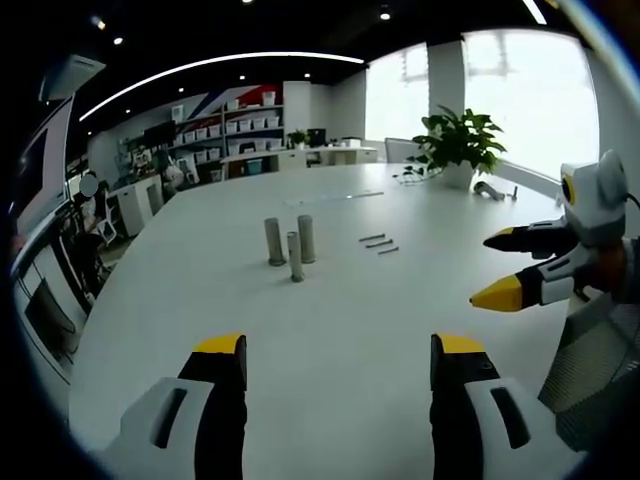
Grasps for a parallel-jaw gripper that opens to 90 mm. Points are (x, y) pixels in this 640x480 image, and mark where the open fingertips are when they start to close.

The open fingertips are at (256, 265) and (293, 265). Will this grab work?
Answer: No

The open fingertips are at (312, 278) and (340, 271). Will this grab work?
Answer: No

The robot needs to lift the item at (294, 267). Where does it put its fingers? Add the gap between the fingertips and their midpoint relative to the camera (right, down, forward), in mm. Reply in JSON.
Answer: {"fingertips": [[277, 256], [313, 255]], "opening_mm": 45, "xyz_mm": [-46, 13, 255]}

